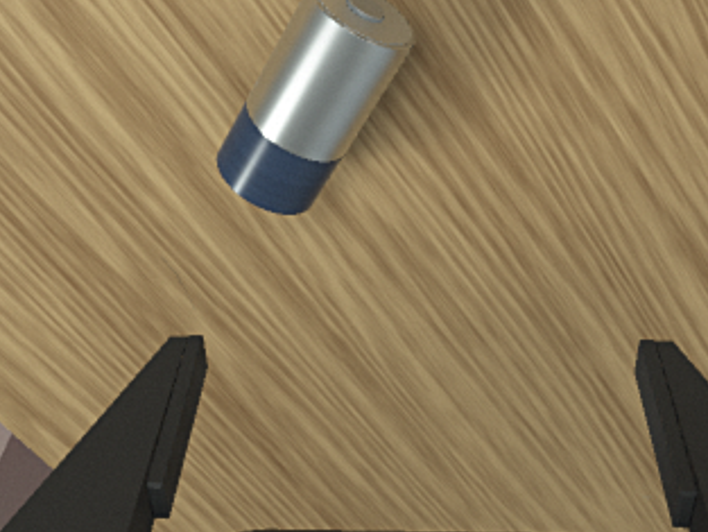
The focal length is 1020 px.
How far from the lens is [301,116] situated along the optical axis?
0.22 m

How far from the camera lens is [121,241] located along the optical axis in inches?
10.89

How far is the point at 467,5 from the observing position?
226 mm

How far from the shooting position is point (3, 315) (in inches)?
11.68

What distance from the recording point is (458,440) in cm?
31.2

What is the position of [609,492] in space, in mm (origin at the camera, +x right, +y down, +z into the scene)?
(79, 70, 320)

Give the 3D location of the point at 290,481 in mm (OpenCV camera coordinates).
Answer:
(-20, 67, 330)

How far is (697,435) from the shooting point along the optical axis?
5.40 inches

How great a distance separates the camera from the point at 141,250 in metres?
0.28

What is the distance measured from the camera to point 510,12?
0.743ft
